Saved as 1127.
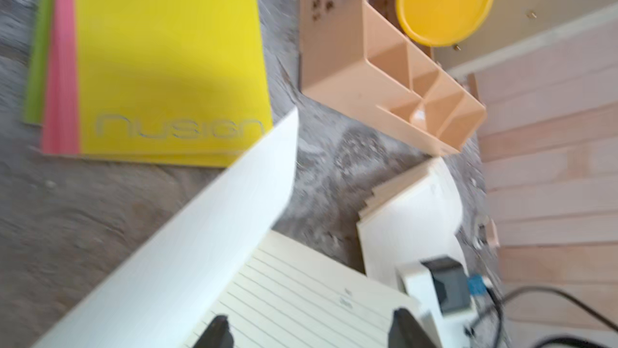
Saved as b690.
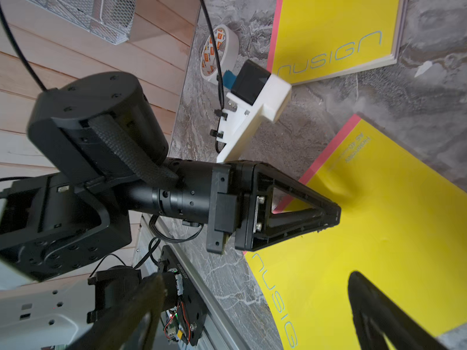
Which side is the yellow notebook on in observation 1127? left
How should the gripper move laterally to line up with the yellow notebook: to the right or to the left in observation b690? right
